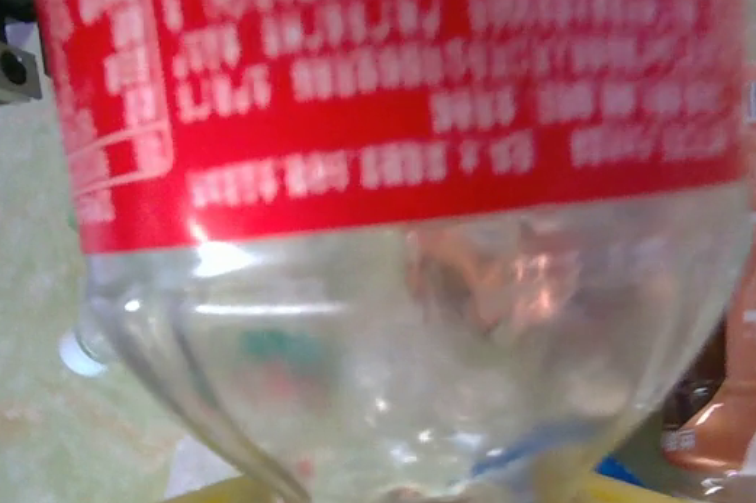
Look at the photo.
**If the photo were cut along a vertical line running between the red label at (192, 44) and the white red-labelled bottle at (408, 181), which piece would hold the white red-labelled bottle at (408, 181), the right or left one?**
Right

**To wedge a folded napkin into the gap between the red label at (192, 44) and the white red-labelled bottle at (408, 181), which side of the red label at (192, 44) should it go against, from the camera's view: left or right?**
Right

